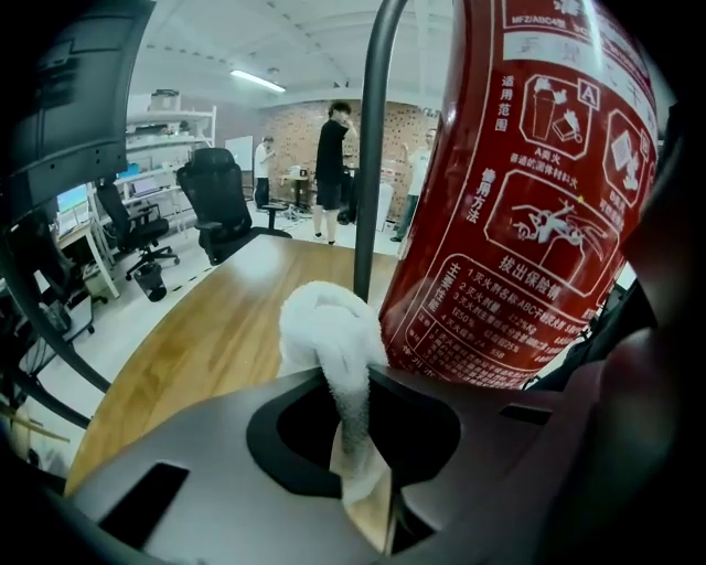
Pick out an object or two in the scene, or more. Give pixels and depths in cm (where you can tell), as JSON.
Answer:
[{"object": "white cloth", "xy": [325, 331], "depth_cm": 8.9}, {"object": "fire extinguisher", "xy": [528, 199]}, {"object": "black hose", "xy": [374, 142], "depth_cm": 8.1}]

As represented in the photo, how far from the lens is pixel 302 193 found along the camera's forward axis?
10.701ft

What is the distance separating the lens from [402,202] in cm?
298.2

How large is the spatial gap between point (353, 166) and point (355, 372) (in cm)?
357.4

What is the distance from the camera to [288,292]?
28.4 cm

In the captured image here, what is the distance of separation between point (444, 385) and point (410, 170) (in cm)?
344.8

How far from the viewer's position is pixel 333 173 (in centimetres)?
163.0

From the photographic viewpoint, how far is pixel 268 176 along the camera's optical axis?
2820mm

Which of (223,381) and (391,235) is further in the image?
(391,235)

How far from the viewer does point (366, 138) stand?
80 mm

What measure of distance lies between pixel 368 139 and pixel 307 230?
254.8 cm

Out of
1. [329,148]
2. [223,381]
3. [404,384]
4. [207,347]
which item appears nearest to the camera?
[404,384]

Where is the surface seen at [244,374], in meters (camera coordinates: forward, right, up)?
(0.157, -0.118, -0.112)

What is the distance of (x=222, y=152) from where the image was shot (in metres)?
0.859

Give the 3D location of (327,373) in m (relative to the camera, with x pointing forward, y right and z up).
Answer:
(0.080, -0.010, -0.050)

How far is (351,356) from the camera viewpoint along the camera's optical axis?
8.3 centimetres

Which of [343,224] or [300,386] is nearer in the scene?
[300,386]

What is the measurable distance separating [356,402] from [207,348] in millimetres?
206
